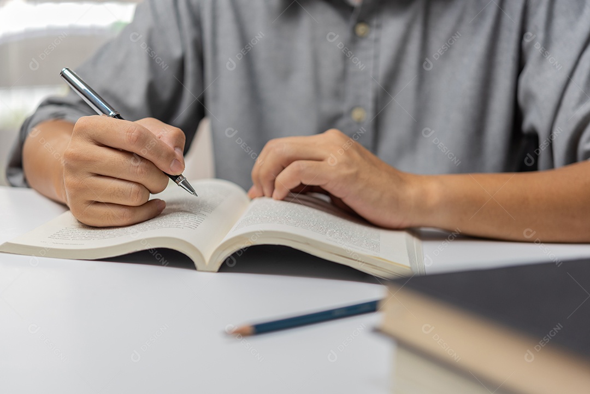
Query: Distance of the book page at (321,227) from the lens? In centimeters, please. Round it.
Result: 66 centimeters
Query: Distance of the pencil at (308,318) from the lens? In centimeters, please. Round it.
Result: 54 centimeters
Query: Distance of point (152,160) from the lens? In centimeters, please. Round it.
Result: 66 centimeters
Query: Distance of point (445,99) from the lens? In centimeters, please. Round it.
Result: 98 centimeters
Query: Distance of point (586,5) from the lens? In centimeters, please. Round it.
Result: 88 centimeters
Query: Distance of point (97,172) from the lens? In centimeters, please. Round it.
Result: 68 centimeters
